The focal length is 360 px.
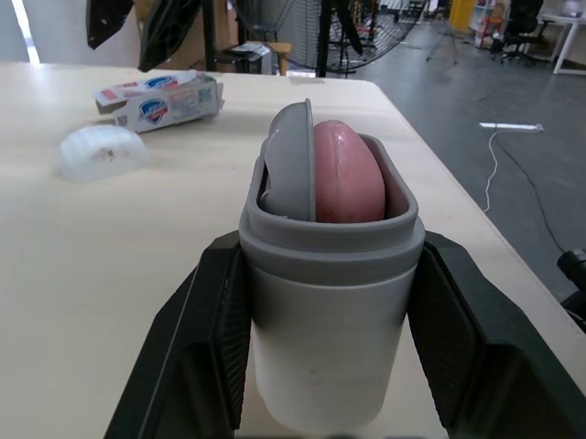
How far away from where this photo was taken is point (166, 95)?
36.2 cm

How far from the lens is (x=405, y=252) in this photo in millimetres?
71

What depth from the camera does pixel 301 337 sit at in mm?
81

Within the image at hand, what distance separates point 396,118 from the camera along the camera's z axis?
48.8 centimetres

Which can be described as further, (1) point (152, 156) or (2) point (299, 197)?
(1) point (152, 156)

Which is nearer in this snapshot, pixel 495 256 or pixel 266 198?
pixel 266 198

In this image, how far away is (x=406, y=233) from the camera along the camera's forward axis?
71mm

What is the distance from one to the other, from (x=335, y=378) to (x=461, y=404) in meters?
0.030

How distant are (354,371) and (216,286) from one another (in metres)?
0.041

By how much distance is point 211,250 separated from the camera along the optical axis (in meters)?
0.079

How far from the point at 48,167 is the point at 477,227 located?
0.368 metres

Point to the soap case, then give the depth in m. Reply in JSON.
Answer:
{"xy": [329, 303], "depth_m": 0.074}

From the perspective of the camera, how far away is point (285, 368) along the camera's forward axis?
0.089m

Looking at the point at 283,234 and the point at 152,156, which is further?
the point at 152,156

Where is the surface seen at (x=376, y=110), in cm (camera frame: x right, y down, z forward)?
(11.6, -15.5, 51.5)

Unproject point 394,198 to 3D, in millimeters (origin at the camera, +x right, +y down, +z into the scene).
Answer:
(23, -5, 83)

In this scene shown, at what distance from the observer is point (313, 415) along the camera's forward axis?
0.305 feet

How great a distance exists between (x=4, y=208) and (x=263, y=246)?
0.936 feet
